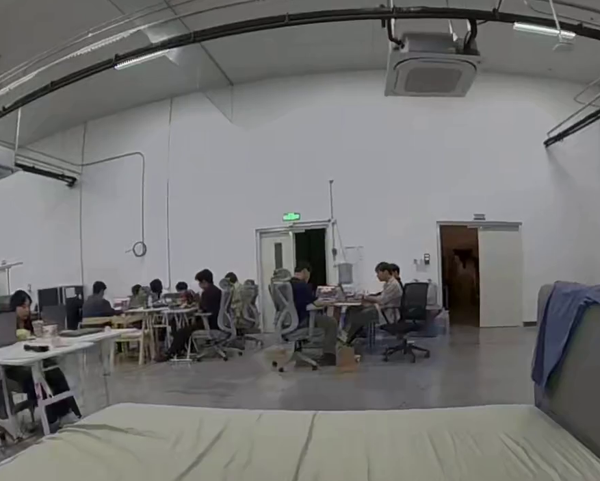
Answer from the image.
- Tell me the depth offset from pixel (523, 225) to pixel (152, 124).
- 5.4 feet
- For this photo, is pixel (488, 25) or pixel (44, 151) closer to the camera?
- Pixel (488, 25)
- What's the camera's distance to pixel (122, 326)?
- 17.9 feet
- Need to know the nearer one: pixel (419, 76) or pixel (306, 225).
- Pixel (419, 76)
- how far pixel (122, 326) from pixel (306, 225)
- 12.7 feet
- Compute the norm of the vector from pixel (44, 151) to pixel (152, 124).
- 11.4 feet
